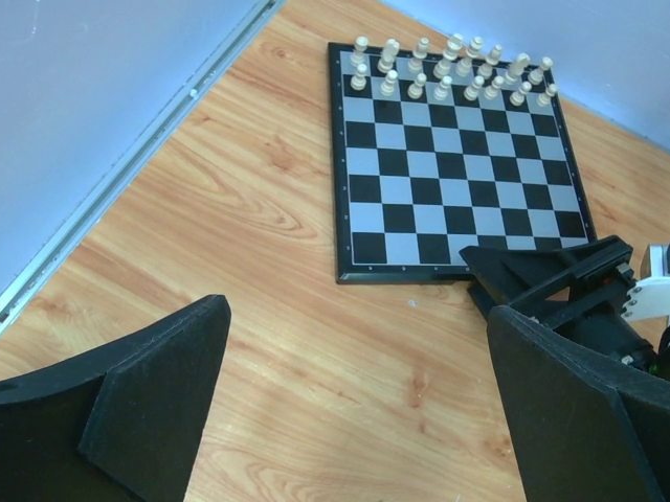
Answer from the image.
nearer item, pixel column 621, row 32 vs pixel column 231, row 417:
pixel column 231, row 417
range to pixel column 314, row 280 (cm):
41.9
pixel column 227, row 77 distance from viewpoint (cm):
49.3
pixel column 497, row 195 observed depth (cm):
46.6
